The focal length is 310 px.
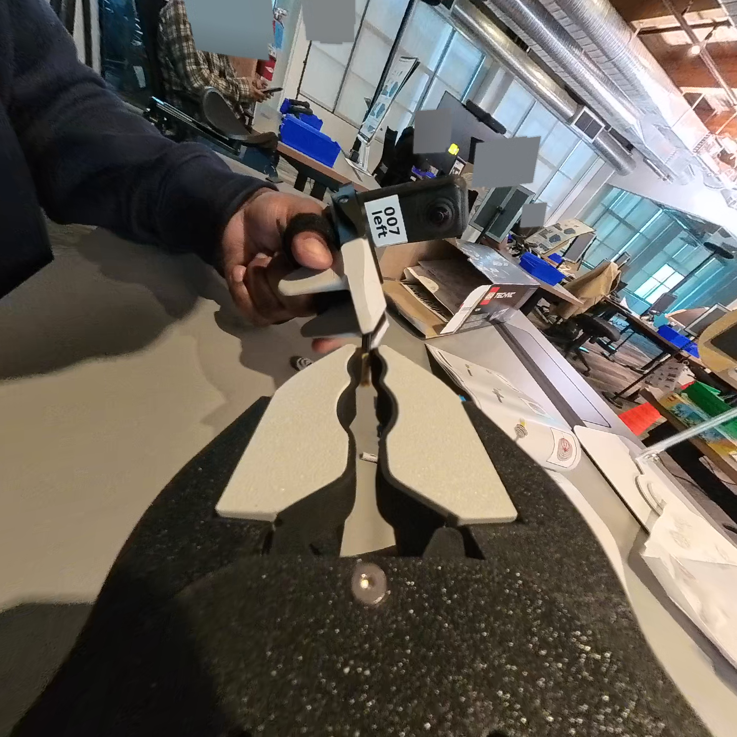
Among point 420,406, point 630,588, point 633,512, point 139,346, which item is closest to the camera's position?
point 420,406

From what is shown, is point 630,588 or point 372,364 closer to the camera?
point 372,364

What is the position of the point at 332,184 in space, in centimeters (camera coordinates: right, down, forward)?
(-19.0, -98.2, 165.4)

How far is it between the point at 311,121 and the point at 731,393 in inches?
246.30

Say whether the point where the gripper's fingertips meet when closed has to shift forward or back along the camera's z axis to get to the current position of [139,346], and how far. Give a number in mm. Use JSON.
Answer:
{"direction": "forward", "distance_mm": 63}

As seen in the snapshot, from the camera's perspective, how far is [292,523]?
6.4cm

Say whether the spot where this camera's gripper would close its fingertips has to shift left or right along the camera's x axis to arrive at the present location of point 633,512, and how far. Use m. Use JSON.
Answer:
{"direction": "right", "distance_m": 0.287}

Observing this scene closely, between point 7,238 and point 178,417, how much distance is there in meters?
0.173

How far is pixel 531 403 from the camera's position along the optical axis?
0.349 metres

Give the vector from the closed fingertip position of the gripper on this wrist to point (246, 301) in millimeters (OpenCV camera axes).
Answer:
(-91, -41, 86)

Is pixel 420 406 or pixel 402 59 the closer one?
pixel 420 406

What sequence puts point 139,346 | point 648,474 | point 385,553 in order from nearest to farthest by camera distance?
1. point 385,553
2. point 139,346
3. point 648,474

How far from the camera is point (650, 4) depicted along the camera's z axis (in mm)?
3300

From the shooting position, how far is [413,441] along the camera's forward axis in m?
0.081

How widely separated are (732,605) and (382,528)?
316 millimetres

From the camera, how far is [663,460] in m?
2.780

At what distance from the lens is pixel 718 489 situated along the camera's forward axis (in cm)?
122.6

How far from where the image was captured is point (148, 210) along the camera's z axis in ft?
0.841

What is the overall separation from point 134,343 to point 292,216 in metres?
0.136

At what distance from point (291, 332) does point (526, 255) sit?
2546mm

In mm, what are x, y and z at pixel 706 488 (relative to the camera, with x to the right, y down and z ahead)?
(1374, 488, 1259)

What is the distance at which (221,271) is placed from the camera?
26.6 centimetres

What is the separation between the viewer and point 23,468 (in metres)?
0.135

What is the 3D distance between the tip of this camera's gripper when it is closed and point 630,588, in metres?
0.305

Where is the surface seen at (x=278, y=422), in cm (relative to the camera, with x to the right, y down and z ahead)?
(-2.5, 1.5, 8.6)

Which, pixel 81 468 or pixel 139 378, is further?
pixel 139 378

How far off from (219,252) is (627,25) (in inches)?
242.24
